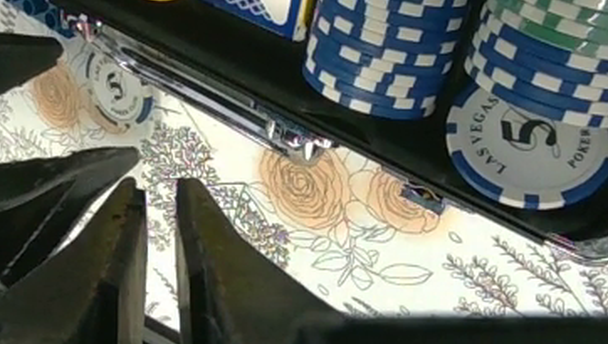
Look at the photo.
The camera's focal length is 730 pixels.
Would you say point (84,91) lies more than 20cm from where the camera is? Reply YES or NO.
YES.
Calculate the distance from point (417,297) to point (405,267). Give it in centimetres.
Roughly 1.2cm.
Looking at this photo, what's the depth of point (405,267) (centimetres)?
Roughly 27.5cm.
